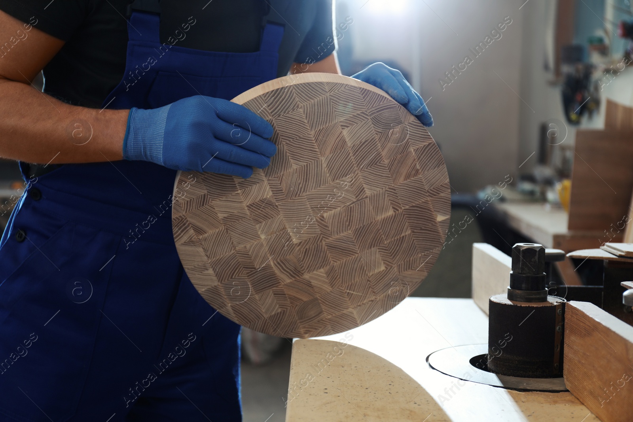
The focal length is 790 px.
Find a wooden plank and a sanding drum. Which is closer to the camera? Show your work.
Wooden plank: pixel (489, 273), depth ~ 117.4 cm
Sanding drum: pixel (526, 321), depth ~ 88.9 cm
Compare the depths: 88.9 < 117.4
Closer: sanding drum
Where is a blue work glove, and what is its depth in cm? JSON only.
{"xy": [200, 137], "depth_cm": 96.0}
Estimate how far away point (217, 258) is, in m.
0.976
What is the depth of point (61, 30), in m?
0.987
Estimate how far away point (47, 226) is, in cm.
105.6
